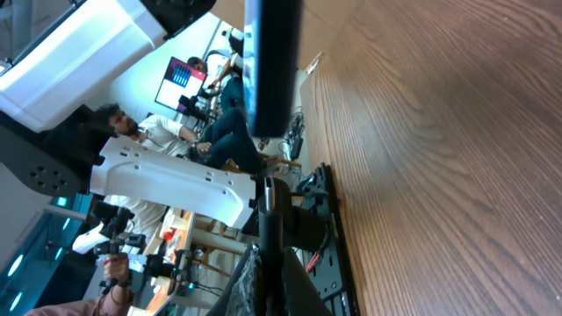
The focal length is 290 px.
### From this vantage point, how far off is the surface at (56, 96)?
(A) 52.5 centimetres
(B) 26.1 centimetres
B

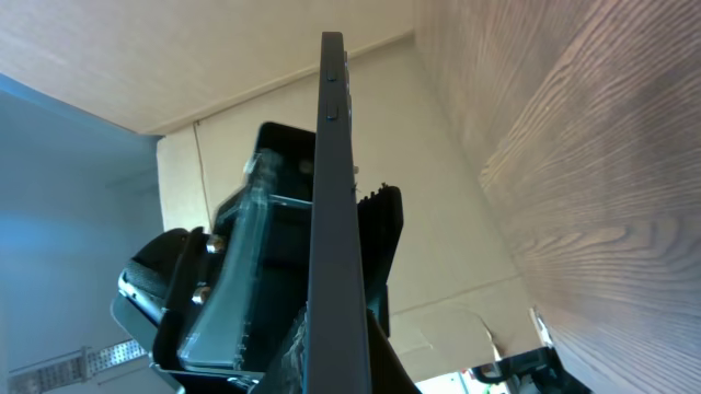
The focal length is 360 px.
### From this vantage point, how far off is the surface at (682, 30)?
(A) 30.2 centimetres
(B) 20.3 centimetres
B

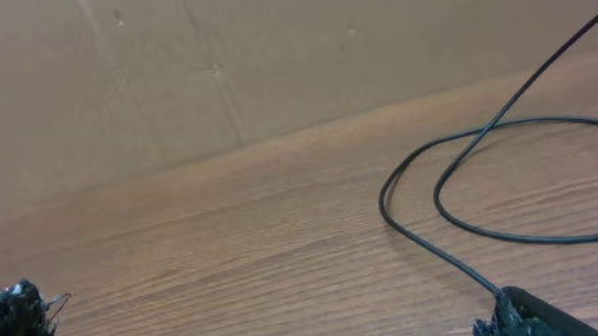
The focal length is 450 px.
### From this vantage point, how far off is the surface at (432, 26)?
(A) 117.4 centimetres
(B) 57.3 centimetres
B

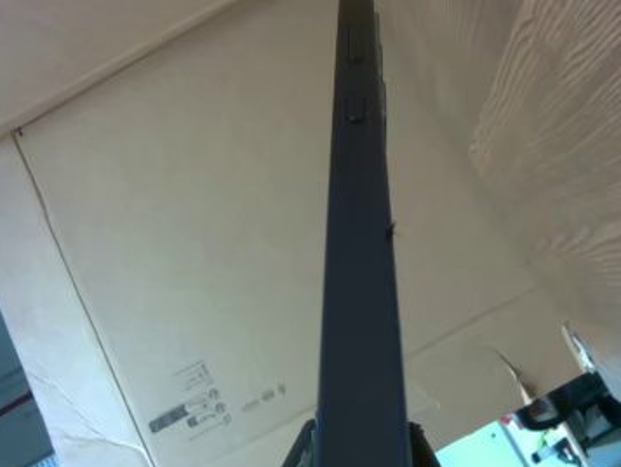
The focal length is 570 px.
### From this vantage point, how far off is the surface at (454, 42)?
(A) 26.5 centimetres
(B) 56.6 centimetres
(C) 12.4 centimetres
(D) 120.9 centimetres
B

